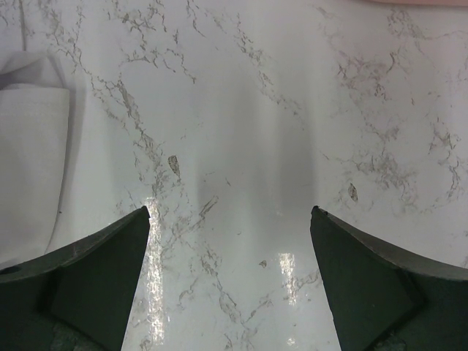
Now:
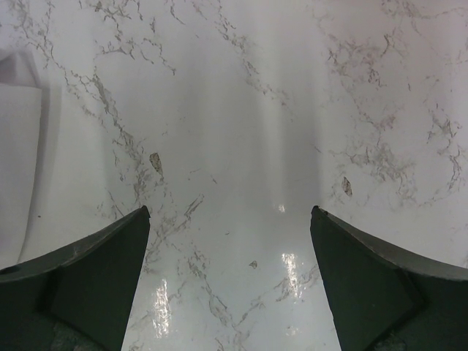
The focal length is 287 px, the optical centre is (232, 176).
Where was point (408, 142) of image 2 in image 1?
[411, 152]
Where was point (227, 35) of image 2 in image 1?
[245, 48]
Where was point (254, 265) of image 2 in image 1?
[264, 264]
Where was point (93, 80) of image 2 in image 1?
[118, 85]
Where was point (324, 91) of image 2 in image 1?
[333, 102]
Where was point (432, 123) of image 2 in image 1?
[433, 135]
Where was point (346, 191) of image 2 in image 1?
[352, 197]
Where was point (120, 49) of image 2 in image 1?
[144, 58]
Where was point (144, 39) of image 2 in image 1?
[167, 49]
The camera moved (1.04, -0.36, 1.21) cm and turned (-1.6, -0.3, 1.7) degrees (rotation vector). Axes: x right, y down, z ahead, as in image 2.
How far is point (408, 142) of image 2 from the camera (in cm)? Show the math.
Same point in image 1: (411, 152)
Lens distortion: small
Corrected for the turn = (411, 152) rotated by (1.6, 0.3, -1.7) degrees = (413, 138)
Disparity in x = 413 - 408 = 5 px, too small to triangulate
Estimated depth ~ 18.4 cm
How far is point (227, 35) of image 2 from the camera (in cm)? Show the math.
Same point in image 1: (245, 48)
Lens distortion: small
Corrected for the turn = (245, 48) rotated by (1.6, 0.3, -1.7) degrees = (243, 38)
Disparity in x = 243 - 227 = 16 px
Pixels from centre = 243 - 232 = 11 px
Depth = (focal length * move right - pixels from centre * move ahead) / disparity = (287 * 1.04 - 11 * 1.21) / 16 = (298.48 - 13.31) / 16 = 285.17 / 16 = 17.8 cm
